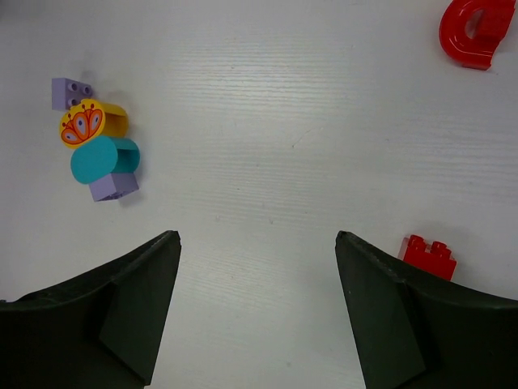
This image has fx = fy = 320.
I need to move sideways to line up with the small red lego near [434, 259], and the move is 4.7 inches to the right.
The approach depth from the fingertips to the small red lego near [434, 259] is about 1.0 inches.
